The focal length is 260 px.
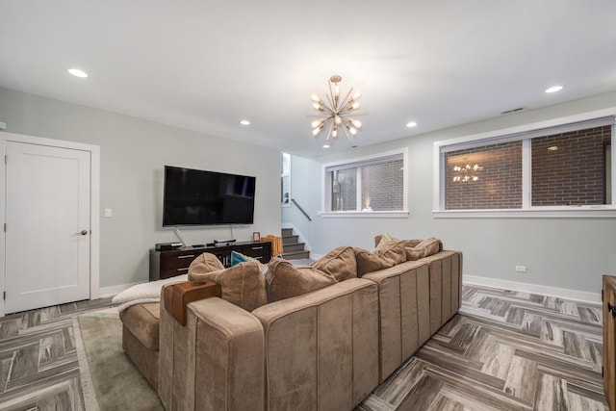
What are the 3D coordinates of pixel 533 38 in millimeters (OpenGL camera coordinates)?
(1918, 1415, -2201)

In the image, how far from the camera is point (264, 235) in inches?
221

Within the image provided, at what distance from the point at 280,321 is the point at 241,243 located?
3.89 meters

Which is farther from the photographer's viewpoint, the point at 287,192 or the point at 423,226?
the point at 287,192

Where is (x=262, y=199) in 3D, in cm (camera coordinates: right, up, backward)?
(-99, 13, -561)

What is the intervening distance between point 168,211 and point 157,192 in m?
0.40

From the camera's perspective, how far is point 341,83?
2.94 metres

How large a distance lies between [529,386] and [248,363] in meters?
2.02

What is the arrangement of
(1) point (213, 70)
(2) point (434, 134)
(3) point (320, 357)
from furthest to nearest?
(2) point (434, 134) > (1) point (213, 70) > (3) point (320, 357)

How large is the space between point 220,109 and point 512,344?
4.24 meters

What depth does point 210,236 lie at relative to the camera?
15.5 feet

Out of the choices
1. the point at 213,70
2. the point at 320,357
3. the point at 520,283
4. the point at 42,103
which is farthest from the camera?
the point at 520,283

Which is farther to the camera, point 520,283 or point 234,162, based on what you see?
point 234,162

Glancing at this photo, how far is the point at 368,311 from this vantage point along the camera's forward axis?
1.61m

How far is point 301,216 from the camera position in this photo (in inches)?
278

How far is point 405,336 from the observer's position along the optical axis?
195 cm

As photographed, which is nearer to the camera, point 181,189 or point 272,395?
point 272,395

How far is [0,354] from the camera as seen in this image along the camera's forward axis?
2172 millimetres

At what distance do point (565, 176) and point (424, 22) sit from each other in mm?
3286

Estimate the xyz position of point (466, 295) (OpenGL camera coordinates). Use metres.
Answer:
(2.24, -1.28, -3.66)

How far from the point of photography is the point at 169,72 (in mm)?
2729

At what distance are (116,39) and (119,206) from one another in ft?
7.95

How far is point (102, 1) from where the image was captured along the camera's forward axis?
1811mm
